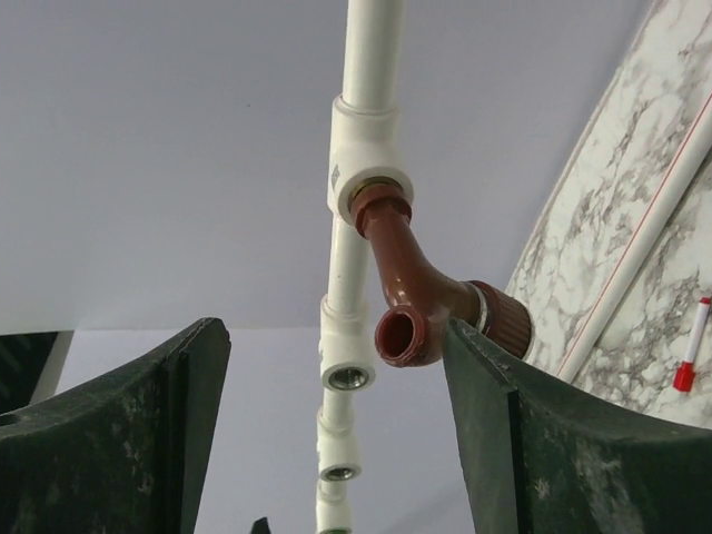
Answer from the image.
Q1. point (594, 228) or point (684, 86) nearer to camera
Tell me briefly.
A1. point (684, 86)

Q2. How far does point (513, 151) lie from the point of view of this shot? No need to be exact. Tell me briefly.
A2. Around 75 cm.

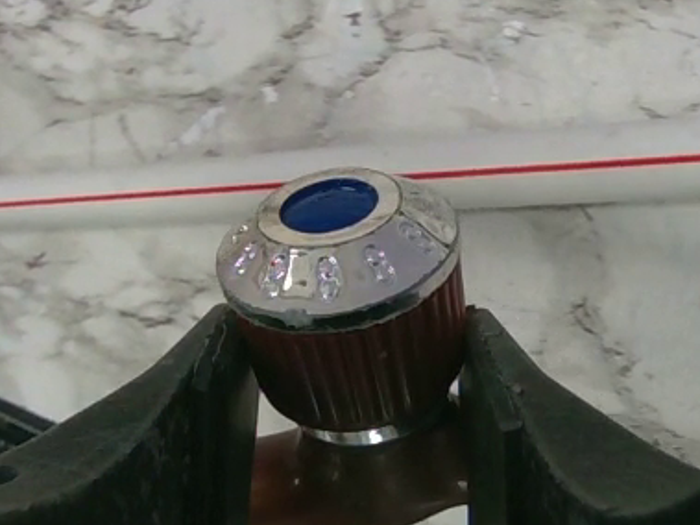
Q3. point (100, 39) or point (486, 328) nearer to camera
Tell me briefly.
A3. point (486, 328)

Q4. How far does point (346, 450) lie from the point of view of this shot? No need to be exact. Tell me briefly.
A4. Around 13 cm.

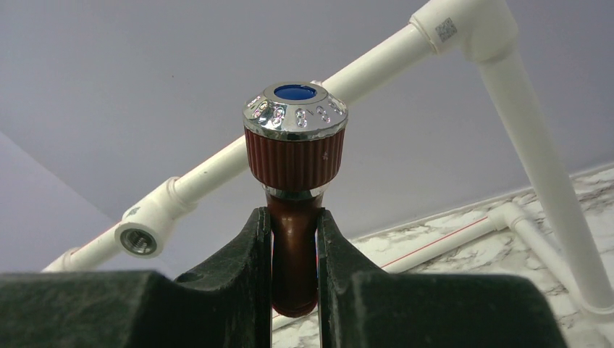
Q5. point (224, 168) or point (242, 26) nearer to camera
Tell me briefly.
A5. point (224, 168)

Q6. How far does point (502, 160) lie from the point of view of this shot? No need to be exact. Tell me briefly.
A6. Around 53 cm.

